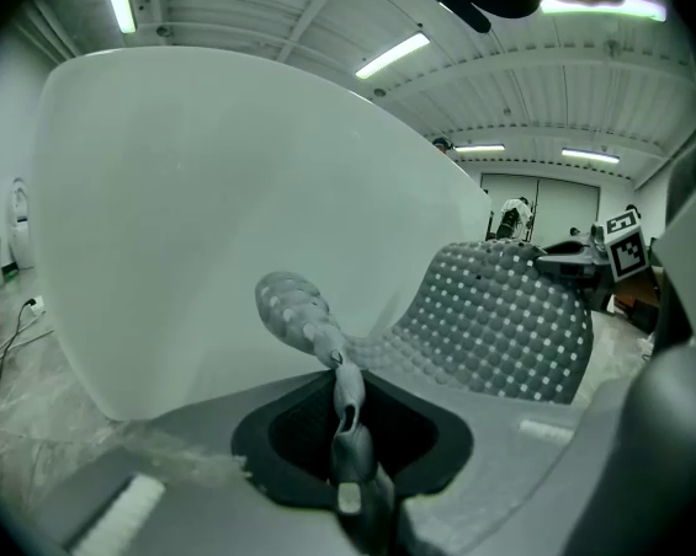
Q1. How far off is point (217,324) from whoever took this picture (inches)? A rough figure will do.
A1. 9

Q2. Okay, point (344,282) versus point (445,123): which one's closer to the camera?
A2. point (344,282)

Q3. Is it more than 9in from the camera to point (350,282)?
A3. yes

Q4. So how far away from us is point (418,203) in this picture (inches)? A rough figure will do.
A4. 16

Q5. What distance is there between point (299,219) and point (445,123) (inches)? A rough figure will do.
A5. 196

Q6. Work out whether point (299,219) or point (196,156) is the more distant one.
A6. point (299,219)

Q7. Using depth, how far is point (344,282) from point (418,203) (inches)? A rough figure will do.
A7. 10

